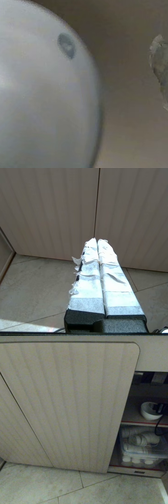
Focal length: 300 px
1. Tell me the distance between the camera and the dish at (2, 112).
A) 298 millimetres B) 177 millimetres
B
2. If I'm looking through this camera, how far away is the point at (124, 145)?
A) 179 millimetres B) 281 millimetres C) 115 millimetres
A
3. How far does the point at (92, 79) lie from the point of view of this shot?
A) 32 millimetres B) 132 millimetres C) 65 millimetres
B
